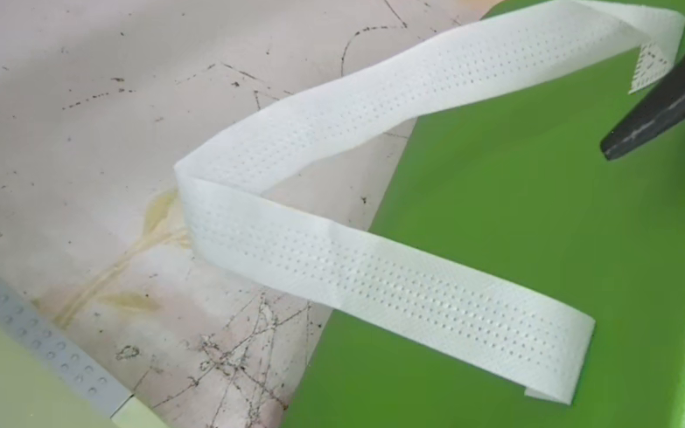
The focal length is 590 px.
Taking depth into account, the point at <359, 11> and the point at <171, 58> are 0.113 m apart.
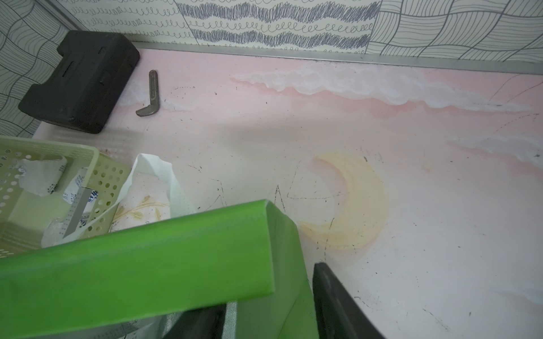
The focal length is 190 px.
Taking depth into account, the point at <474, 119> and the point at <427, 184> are 0.134 m apart.
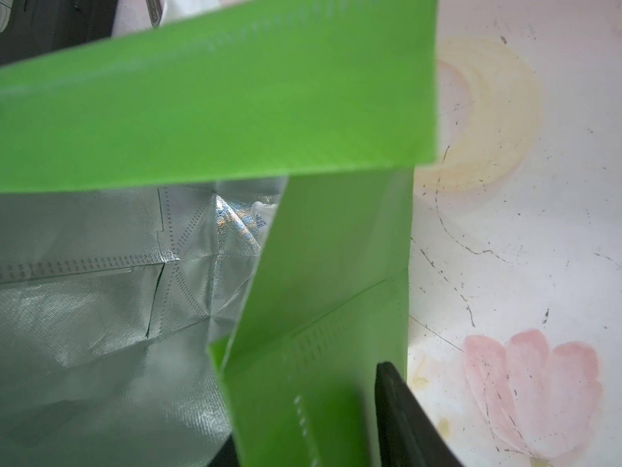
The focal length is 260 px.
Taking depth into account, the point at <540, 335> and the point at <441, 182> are 0.155 m apart.
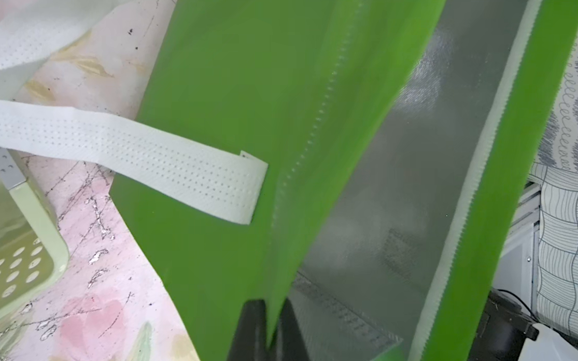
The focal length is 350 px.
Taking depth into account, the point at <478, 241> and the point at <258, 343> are 0.173 m apart.
